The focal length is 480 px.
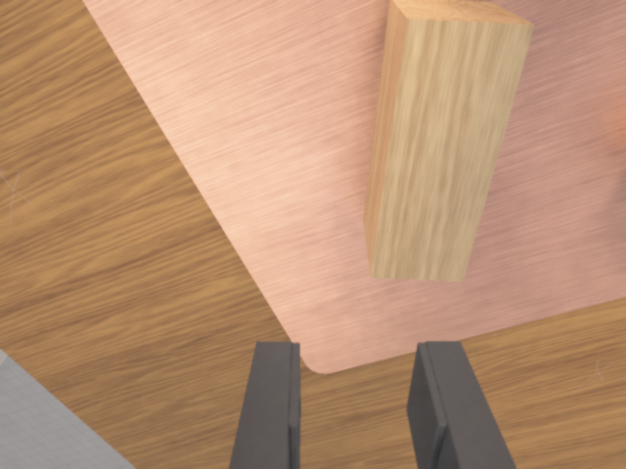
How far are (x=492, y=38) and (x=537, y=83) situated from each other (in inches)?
3.53

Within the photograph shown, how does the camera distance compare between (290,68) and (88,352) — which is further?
(88,352)

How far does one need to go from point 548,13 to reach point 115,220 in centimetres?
29.7

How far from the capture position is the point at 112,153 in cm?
30.9

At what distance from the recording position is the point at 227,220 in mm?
335

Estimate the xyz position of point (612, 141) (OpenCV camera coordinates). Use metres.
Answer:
(0.185, -0.058, 0.297)

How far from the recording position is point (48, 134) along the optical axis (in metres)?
0.302

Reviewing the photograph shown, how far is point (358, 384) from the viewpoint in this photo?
430mm

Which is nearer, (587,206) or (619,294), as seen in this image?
(587,206)

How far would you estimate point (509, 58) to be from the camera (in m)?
0.211

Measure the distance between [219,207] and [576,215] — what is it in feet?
0.800

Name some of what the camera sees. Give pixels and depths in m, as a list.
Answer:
- block (438, 132): 0.230 m

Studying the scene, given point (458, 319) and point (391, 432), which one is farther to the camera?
point (391, 432)

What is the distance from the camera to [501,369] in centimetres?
41.6

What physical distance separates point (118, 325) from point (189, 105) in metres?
0.204

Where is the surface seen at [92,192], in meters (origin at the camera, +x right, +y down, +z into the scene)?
(-0.149, -0.028, 0.325)

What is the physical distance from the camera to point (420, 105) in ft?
0.732

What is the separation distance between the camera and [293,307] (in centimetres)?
37.9
